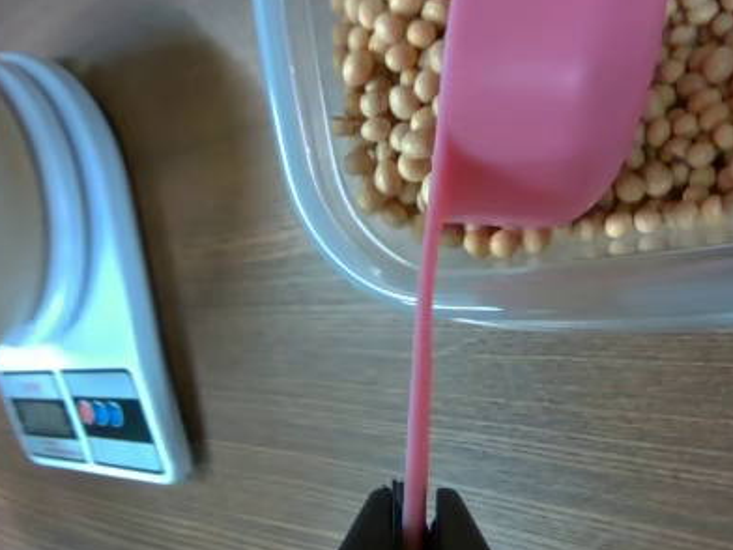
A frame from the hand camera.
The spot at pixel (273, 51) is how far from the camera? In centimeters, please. 14.0 centimeters
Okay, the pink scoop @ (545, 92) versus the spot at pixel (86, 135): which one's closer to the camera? The pink scoop @ (545, 92)
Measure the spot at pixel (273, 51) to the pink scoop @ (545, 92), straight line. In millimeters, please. 69 millimeters
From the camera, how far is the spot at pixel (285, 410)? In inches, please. 10.3 inches
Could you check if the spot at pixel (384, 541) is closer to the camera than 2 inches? No
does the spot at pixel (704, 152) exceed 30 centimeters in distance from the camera No
